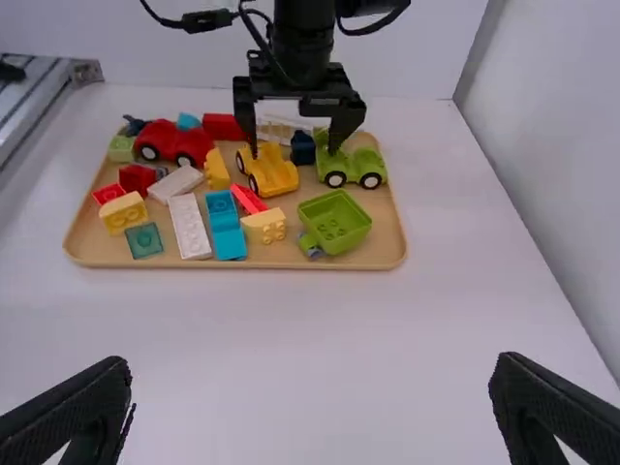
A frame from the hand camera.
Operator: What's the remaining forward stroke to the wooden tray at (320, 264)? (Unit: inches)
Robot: 11.4 in
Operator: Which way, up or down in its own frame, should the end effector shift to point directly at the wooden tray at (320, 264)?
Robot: down
